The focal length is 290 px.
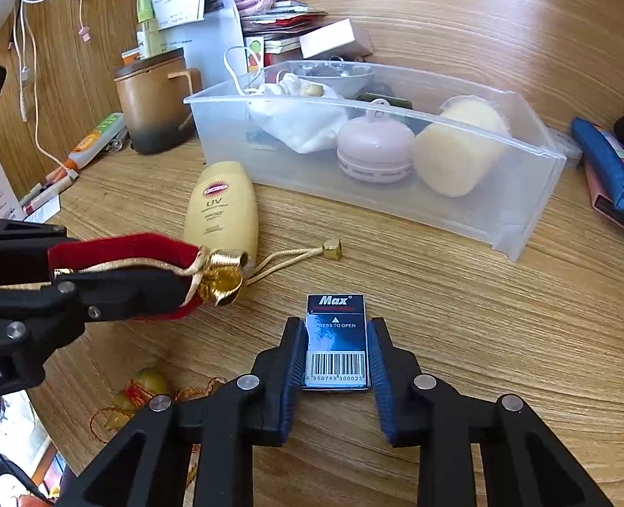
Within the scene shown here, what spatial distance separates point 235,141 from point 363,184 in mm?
102

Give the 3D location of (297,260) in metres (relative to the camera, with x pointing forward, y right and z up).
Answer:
(0.166, -0.008, -0.004)

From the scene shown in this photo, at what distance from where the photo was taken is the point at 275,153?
0.640 ft

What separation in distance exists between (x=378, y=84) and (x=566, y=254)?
238 mm

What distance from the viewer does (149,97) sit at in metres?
0.24

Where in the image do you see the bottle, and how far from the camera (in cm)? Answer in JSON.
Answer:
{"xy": [222, 206], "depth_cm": 16.1}

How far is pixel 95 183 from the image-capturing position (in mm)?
268

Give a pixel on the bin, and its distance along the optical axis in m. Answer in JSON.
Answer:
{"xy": [501, 225], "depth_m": 0.148}

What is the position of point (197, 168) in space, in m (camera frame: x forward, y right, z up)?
(0.257, -0.111, 0.081)

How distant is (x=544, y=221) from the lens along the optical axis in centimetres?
18.1

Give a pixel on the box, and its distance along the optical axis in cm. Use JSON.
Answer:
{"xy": [336, 343], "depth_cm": 11.7}

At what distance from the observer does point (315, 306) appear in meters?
0.13

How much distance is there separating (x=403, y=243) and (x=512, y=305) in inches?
3.02

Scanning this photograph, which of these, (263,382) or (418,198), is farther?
(418,198)

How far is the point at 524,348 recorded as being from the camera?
0.372 ft

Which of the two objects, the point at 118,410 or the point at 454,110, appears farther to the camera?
the point at 454,110

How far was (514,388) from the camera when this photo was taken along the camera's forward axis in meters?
0.10

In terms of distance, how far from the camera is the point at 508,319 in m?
0.13

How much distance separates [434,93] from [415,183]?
6.00 inches

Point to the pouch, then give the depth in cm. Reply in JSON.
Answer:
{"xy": [125, 255], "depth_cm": 10.2}

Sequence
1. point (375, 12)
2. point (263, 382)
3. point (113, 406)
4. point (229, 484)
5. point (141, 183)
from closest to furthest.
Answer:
point (229, 484)
point (263, 382)
point (113, 406)
point (141, 183)
point (375, 12)
